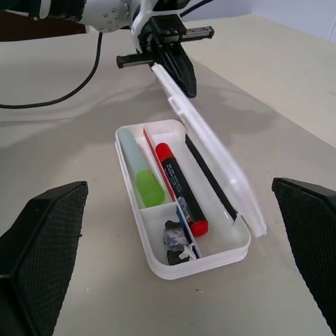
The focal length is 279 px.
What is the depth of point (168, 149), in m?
0.313
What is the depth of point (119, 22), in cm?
32.5
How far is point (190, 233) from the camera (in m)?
0.233
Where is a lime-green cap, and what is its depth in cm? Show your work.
Position in the image: (139, 175)
Endpoints: (138, 192), (159, 183)
Span in the image = √((159 - 138)² + (192 - 183)²) = 23 px
Physical span ≈ 2.2 cm
Distance from the camera = focal length × physical span / span in the image = 279 × 2.2 / 23 = 26.7 cm
